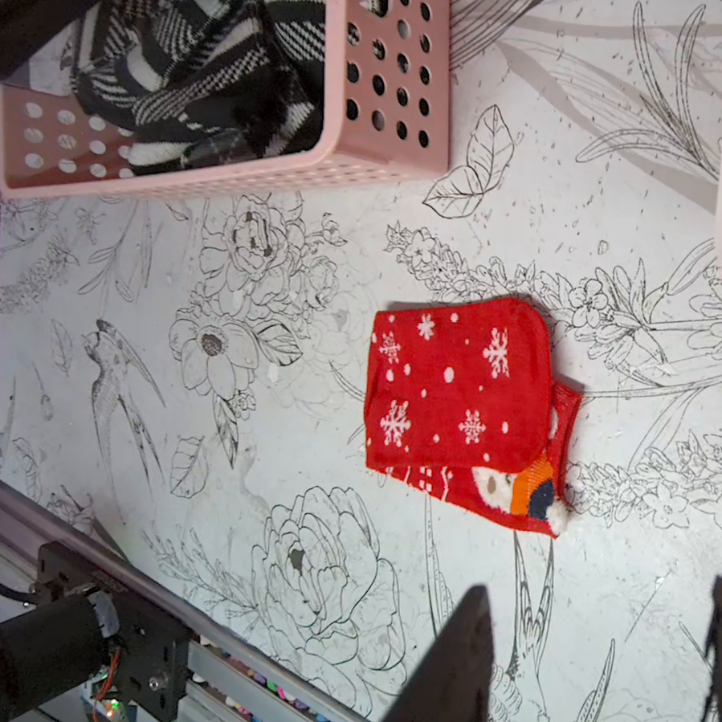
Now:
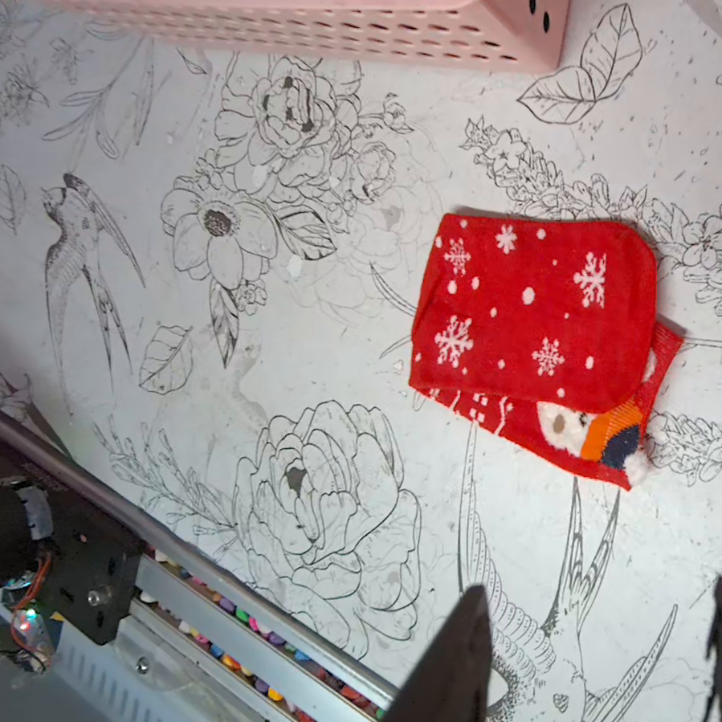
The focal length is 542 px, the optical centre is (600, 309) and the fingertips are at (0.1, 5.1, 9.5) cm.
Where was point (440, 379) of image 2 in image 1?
[389, 458]
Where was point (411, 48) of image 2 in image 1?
[321, 181]
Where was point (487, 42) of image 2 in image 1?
[370, 170]
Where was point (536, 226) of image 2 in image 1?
[449, 311]
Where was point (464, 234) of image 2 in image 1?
[393, 328]
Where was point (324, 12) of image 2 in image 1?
[230, 178]
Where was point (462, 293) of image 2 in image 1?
[398, 380]
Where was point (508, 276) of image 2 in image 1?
[431, 360]
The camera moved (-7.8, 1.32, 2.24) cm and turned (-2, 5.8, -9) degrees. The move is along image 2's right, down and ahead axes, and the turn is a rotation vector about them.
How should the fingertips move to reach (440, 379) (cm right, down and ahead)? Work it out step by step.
In image 1: (389, 458)
Lens distortion: small
With the camera's turn undone = (389, 458) rotated by (2, -5.8, 9) degrees = (305, 404)
Parallax in x = 305 - 440 = -135 px
Pixels from centre = 305 - 600 = -295 px
Depth = (focal length · move right - pixels from centre · move ahead) / parallax = (542 · (-7.8) - (-295) · 2.24) / (-135) = (-4227.6 - (-660.8)) / (-135) = -3566.8 / (-135) = 26.4 cm
Right of the camera ≈ -7.8 cm
Down from the camera ≈ 3.2 cm
From the fingertips = (right, down, depth) - fingertips = (-7.8, 3.2, 26.4) - (0.1, 5.1, 9.5) = (-7.9, -1.9, 16.9) cm
Between the fingers? no
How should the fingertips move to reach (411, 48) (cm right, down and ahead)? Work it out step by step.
In image 1: (321, 181)
Lens distortion: small
With the camera's turn undone = (321, 181) rotated by (2, -5.8, 9) degrees = (272, 103)
Parallax in x = 272 - 411 = -139 px
Pixels from centre = 272 - 600 = -328 px
Depth = (focal length · move right - pixels from centre · move ahead) / parallax = (542 · (-7.8) - (-328) · 2.24) / (-139) = (-4227.6 - (-734.72)) / (-139) = -3492.88 / (-139) = 25.1 cm
Right of the camera ≈ -8.8 cm
Down from the camera ≈ -11.3 cm
From the fingertips = (right, down, depth) - fingertips = (-8.8, -11.3, 25.1) - (0.1, 5.1, 9.5) = (-8.9, -16.4, 15.6) cm
Between the fingers? no
